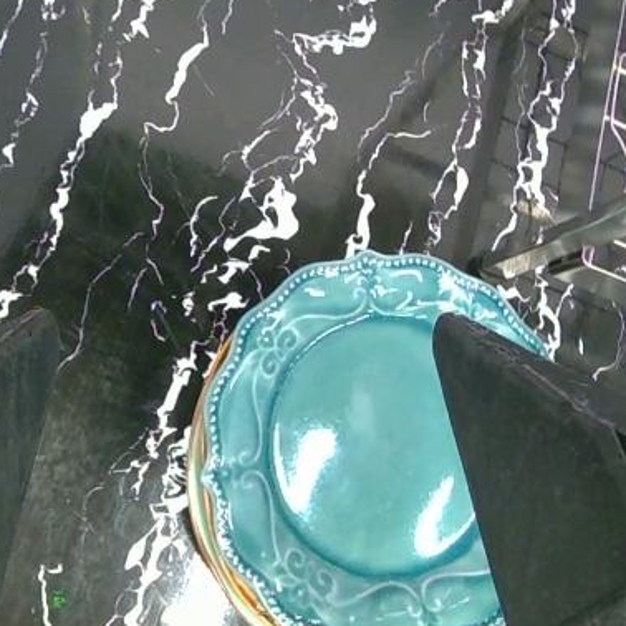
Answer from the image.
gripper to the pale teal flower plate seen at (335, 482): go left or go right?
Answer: Right.
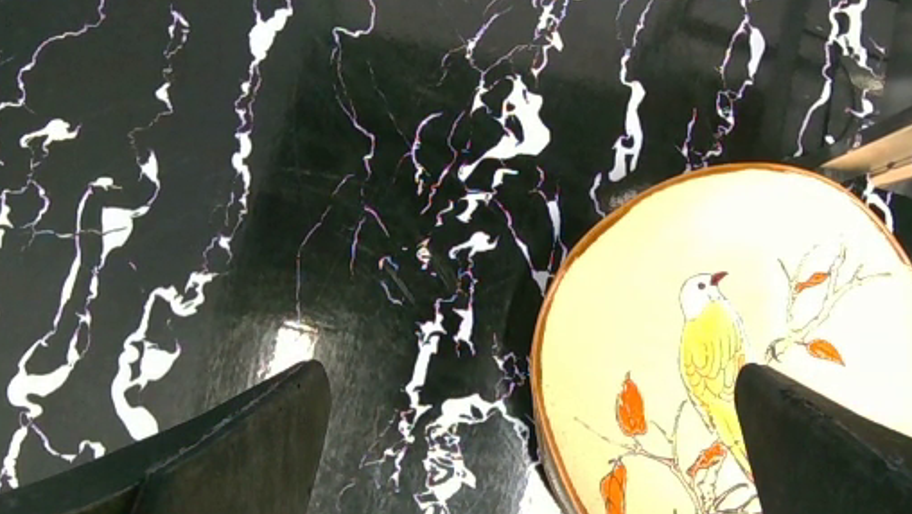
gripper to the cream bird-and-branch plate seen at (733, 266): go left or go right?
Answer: Right.
